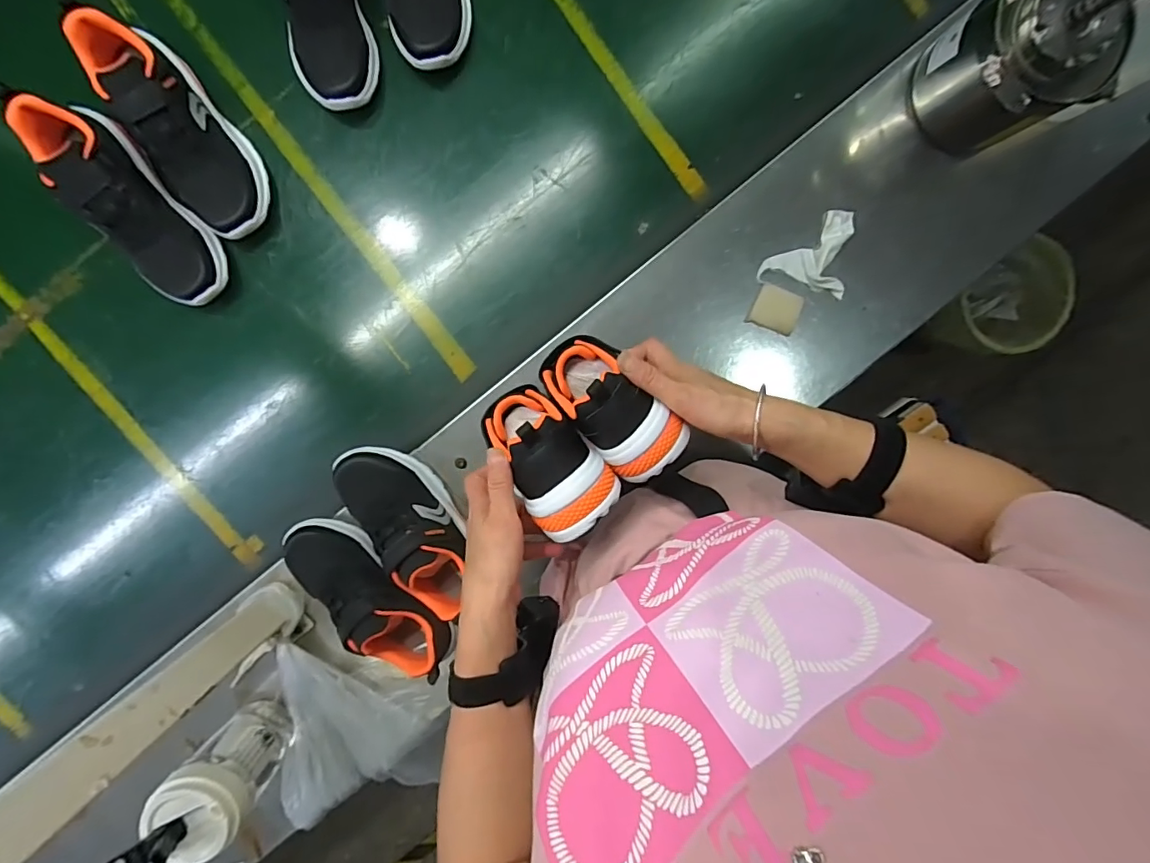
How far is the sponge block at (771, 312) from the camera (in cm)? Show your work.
Edge pixels: (754, 300), (798, 319)
Actual size ≈ 5.7 cm
Size in pixels = √((798 − 754)² + (319 − 300)²) = 48 px
Focal length ≈ 490 px
Distance from the camera = focal length × actual size / size in pixels = 490 × 5.7 / 48 = 58.2 cm
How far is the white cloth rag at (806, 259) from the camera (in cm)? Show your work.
Edge pixels: (758, 268), (844, 290)
Actual size ≈ 10.5 cm
Size in pixels = √((844 − 758)² + (290 − 268)²) = 89 px
Distance from the camera = focal length × actual size / size in pixels = 490 × 10.5 / 89 = 57.8 cm
